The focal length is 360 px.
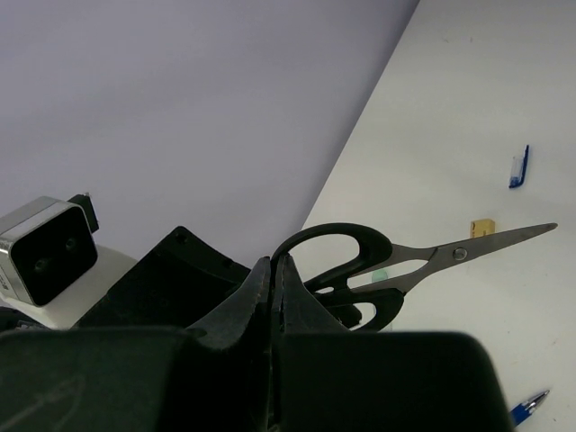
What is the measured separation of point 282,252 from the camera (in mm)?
148

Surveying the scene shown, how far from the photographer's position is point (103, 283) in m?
0.20

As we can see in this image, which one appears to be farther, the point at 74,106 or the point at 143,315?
the point at 74,106

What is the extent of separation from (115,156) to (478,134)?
0.55 meters

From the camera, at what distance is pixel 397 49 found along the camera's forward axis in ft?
2.16

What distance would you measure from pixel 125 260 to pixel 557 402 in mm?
346

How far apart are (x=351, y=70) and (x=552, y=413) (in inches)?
23.54

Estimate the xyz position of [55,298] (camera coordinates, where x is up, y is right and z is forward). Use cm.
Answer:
(-4.2, -12.3, 18.4)

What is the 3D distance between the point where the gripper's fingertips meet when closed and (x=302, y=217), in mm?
606

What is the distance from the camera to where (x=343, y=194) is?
0.64 meters

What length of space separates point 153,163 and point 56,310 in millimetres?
475

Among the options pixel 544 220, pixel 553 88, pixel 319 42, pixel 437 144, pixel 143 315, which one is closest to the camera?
pixel 143 315

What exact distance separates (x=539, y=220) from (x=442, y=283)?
0.394ft

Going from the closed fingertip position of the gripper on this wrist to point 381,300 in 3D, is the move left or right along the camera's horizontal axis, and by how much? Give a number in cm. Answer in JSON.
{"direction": "right", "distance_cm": 4.5}

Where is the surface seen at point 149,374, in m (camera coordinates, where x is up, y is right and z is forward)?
(-0.014, -0.013, 0.032)

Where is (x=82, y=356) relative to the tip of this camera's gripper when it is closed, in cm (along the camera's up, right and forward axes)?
(0.6, -1.4, -11.6)

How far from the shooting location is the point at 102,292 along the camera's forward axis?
19.8cm

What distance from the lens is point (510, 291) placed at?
34.3 cm

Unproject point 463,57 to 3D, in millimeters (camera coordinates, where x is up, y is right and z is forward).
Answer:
(232, 250, 506)

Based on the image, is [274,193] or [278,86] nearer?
[278,86]

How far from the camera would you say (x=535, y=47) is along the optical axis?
412 millimetres

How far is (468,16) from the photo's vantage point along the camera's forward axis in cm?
52.8

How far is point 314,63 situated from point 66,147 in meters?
0.45

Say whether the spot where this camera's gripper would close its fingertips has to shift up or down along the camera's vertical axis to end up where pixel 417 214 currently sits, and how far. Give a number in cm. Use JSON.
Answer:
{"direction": "up", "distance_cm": 2.5}

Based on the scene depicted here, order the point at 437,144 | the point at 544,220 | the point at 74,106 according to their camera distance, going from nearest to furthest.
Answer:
the point at 544,220 → the point at 437,144 → the point at 74,106

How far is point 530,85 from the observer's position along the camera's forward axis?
40.2 centimetres

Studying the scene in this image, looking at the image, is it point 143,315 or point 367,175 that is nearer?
point 143,315
